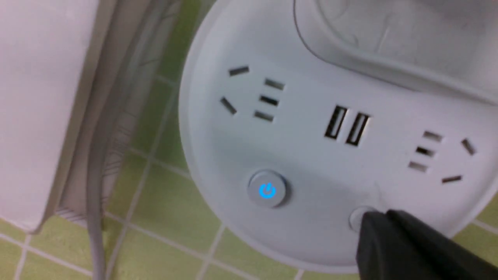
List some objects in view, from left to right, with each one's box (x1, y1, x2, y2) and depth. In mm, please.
- gray cable: [86, 0, 171, 280], 161 mm
- white round power strip: [179, 0, 498, 273], 139 mm

